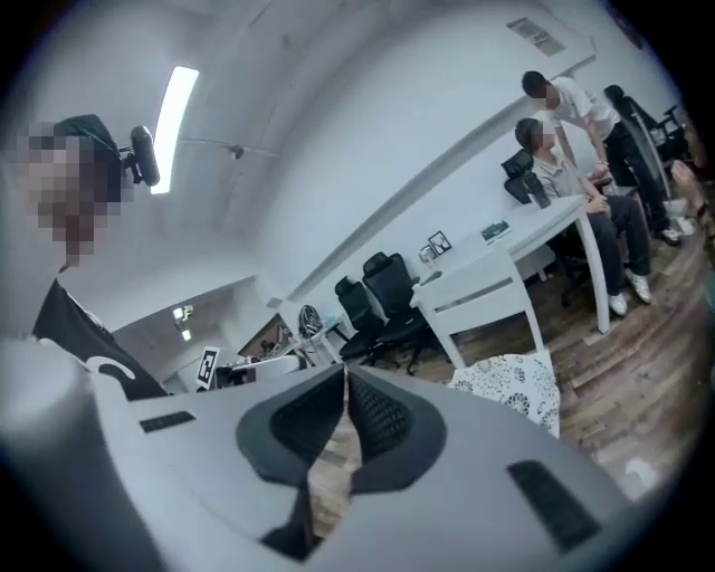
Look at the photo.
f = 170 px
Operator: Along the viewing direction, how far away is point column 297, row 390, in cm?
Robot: 6.8 centimeters
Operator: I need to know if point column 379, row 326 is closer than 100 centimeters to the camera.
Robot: nope
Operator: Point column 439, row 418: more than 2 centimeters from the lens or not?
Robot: yep
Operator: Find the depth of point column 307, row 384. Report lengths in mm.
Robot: 74 millimeters
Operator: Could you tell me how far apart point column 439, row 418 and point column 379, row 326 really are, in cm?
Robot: 203.5 centimeters
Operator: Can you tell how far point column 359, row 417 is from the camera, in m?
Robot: 0.087 meters
